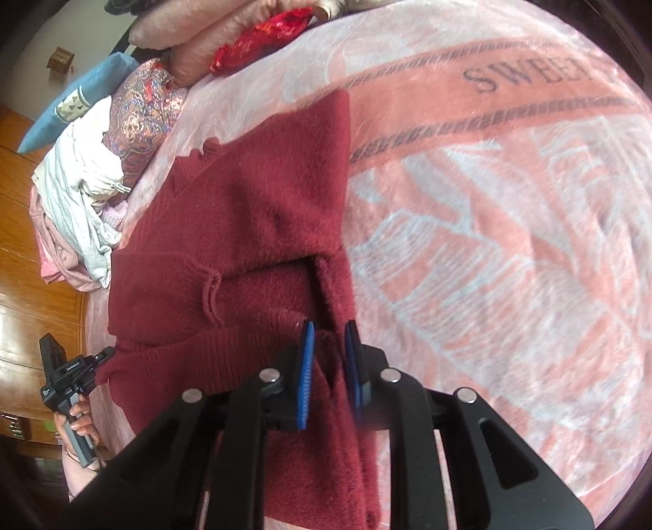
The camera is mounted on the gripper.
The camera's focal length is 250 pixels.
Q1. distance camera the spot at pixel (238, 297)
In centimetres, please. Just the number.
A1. 19.5

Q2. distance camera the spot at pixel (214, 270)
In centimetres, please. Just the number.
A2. 19.8

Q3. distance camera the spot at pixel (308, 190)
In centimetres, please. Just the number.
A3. 17.5

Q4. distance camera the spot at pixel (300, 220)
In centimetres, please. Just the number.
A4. 16.3

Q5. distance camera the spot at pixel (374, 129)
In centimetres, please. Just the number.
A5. 18.7

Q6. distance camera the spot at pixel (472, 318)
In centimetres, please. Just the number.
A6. 12.5

